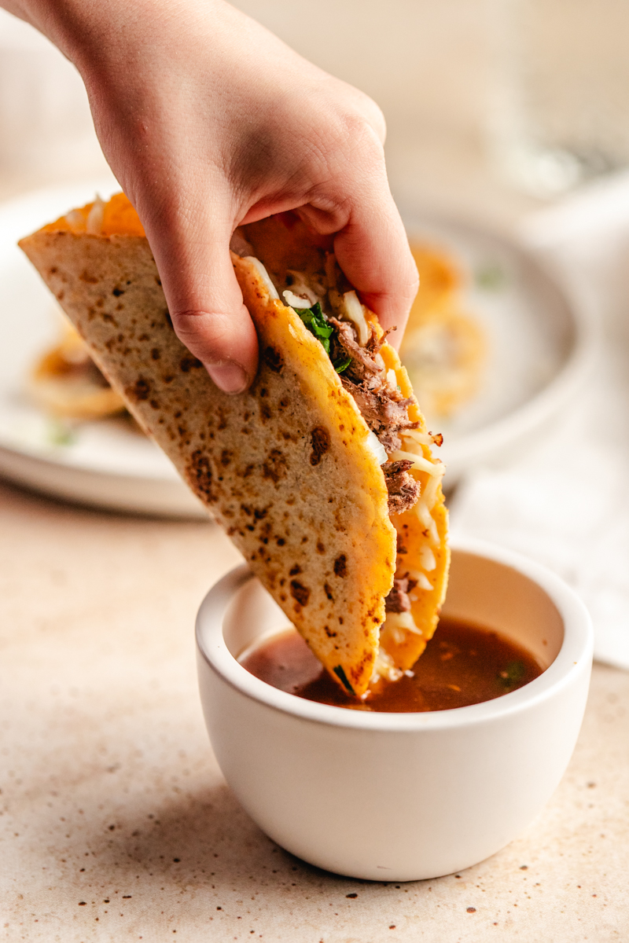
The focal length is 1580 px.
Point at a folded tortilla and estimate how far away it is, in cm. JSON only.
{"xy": [280, 431], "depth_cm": 37.8}
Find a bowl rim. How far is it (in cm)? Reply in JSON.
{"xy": [407, 721], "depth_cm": 35.1}
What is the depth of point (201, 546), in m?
0.569
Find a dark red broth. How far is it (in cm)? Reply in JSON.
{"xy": [429, 680], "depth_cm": 39.7}
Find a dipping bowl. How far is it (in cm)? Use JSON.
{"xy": [400, 755], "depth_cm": 35.1}
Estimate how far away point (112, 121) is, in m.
0.352
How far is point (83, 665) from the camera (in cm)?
49.1
